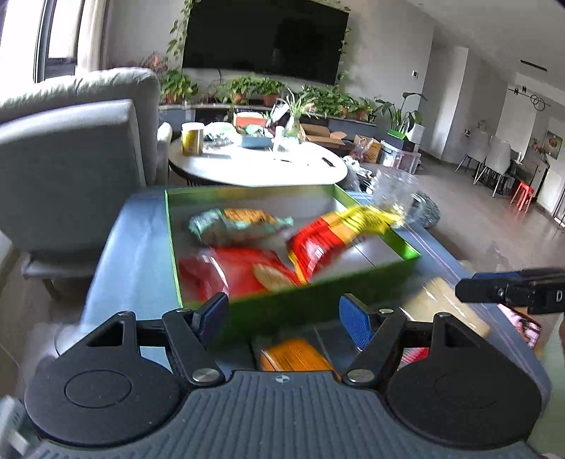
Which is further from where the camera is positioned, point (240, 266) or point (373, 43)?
point (373, 43)

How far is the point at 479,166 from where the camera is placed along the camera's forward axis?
3.45 metres

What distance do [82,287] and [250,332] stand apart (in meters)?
0.94

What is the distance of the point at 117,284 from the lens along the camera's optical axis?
0.881 feet

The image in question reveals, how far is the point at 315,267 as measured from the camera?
0.30 meters

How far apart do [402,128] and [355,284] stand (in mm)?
3180

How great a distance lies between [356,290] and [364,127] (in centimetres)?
290.3

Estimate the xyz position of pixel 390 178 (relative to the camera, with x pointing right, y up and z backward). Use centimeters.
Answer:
(19.2, 10.3, -43.9)

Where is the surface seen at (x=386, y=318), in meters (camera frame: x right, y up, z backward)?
(0.041, -0.032, -0.094)

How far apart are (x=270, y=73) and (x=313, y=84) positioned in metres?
0.49

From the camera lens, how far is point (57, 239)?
58.0 centimetres

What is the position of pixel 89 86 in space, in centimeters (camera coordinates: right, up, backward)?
(-40.9, 31.8, -37.8)

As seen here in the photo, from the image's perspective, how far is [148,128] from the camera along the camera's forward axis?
535 millimetres

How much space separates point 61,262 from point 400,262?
94.5cm

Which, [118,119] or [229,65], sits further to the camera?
[229,65]

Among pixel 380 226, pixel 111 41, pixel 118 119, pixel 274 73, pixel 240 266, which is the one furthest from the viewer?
pixel 274 73

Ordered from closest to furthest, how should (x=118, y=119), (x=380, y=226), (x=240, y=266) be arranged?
(x=240, y=266)
(x=380, y=226)
(x=118, y=119)

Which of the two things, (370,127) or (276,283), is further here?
(370,127)

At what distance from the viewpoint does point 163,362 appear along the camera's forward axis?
8.09 inches

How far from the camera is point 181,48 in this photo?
1829 mm

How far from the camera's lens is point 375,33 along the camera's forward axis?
2.26 meters

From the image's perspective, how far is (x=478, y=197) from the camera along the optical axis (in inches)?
114.12

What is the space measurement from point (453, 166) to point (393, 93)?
2.07 metres
